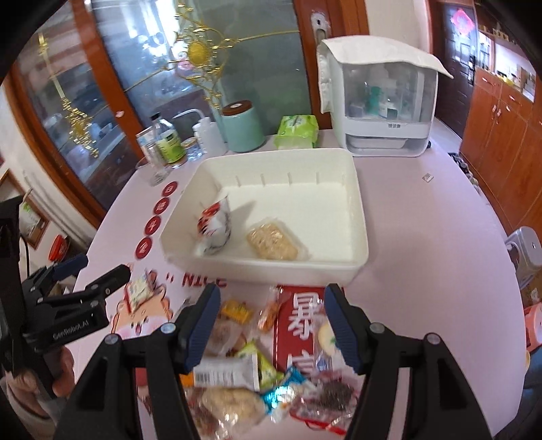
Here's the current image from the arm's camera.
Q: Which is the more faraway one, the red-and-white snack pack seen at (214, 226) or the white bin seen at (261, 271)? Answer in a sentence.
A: In terms of distance to the camera, between the red-and-white snack pack seen at (214, 226) and the white bin seen at (261, 271) the larger belongs to the red-and-white snack pack.
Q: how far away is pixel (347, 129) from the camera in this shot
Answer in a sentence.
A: In this image, the depth of pixel (347, 129) is roughly 39.6 cm.
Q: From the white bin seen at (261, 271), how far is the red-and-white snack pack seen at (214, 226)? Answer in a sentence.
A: A straight line from the white bin seen at (261, 271) to the red-and-white snack pack seen at (214, 226) would be 12.0 cm long.
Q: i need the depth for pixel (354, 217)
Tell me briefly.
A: The distance between the lens and pixel (354, 217) is 31.6 cm.
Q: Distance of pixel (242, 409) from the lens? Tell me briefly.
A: The distance between the lens and pixel (242, 409) is 18.7 cm.
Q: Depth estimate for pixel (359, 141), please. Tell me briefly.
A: The z-distance from the camera to pixel (359, 141) is 42.8 cm.
